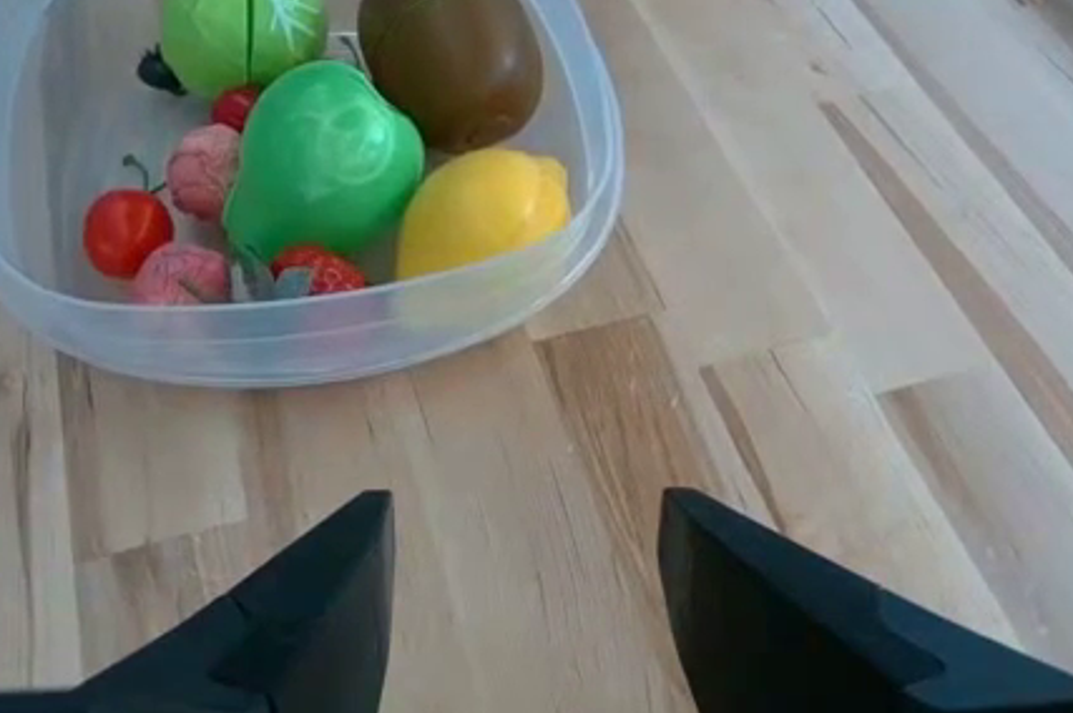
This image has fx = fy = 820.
### Would a rightward swipe starting at the yellow lemon, as seen by the camera, head toward the tupperware?
No.

### Sweeping your eyes left to right across the picture, which one do you see second, the yellow lemon or the tupperware?
The yellow lemon.

